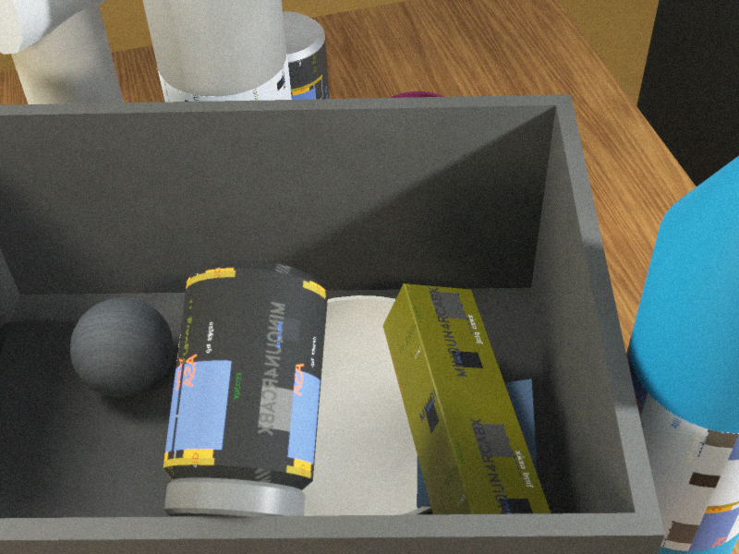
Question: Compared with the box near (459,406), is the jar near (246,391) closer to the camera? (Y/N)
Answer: Y

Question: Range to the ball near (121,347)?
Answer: About 63.3 centimeters

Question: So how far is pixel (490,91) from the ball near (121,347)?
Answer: About 43.3 centimeters

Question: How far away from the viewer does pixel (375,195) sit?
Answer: About 66.9 centimeters

